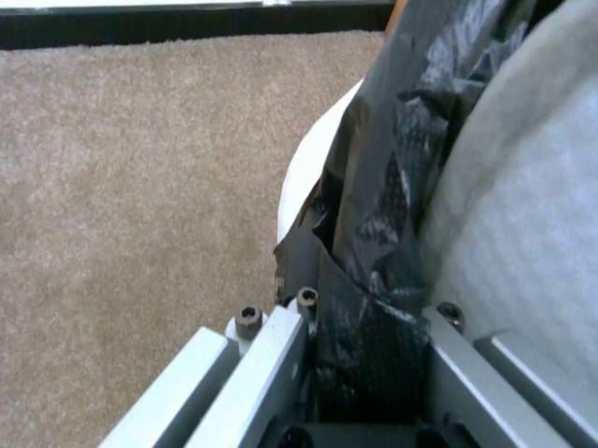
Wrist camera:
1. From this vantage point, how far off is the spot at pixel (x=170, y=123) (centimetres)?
49.1
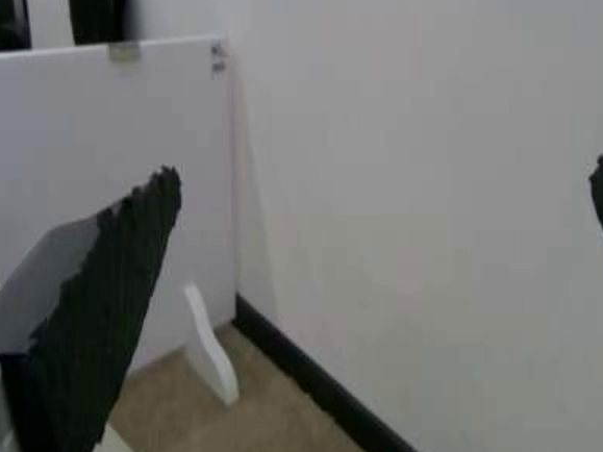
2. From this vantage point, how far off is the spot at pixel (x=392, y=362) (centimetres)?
68.5
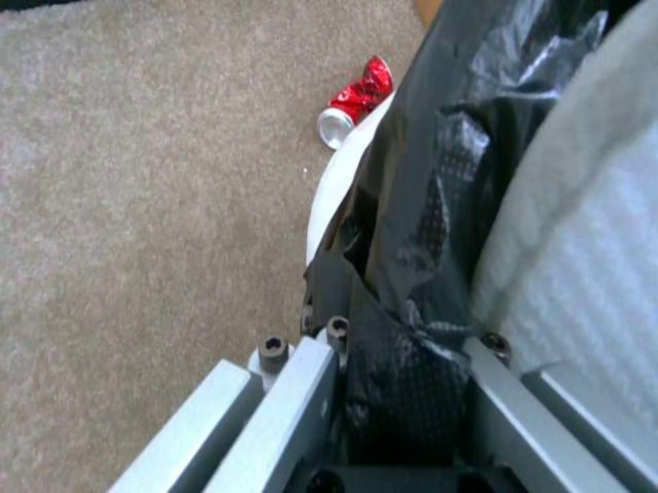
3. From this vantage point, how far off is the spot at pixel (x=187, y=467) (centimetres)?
6.6
